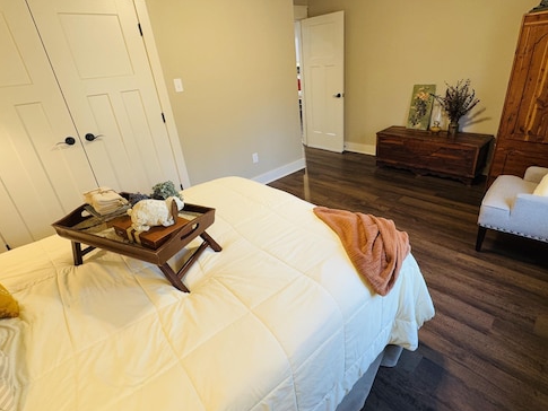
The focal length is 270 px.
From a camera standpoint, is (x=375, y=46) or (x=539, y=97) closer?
(x=539, y=97)

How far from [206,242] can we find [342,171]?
289 centimetres

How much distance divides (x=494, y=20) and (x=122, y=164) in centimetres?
395

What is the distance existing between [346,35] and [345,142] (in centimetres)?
157

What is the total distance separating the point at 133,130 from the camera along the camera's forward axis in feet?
8.24

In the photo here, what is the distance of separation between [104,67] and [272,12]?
6.36 ft

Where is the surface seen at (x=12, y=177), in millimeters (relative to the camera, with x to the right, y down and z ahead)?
(-1920, -214, 2127)

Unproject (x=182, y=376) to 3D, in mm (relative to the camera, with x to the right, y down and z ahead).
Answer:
(-234, 441, 742)

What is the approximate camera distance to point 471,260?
195cm

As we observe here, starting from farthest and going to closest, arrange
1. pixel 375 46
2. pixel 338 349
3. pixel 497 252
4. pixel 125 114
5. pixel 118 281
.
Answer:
pixel 375 46, pixel 125 114, pixel 497 252, pixel 118 281, pixel 338 349

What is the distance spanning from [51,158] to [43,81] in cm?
56

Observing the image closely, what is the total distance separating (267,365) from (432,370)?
1050 mm

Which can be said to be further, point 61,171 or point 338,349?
point 61,171

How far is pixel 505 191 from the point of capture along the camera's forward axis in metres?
1.91

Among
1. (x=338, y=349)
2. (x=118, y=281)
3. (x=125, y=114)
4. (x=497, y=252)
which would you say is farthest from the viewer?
(x=125, y=114)

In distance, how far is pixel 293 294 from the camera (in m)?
0.95

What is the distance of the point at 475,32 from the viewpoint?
9.18 ft

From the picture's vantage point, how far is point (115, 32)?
2231 mm

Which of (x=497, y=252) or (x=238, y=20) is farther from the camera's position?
(x=238, y=20)

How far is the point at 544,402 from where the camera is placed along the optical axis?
1.16m

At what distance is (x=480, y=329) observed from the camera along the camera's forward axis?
148 cm

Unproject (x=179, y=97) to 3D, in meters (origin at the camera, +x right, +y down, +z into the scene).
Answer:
(-0.91, -1.05, 2.67)

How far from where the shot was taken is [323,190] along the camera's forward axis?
3.27 metres
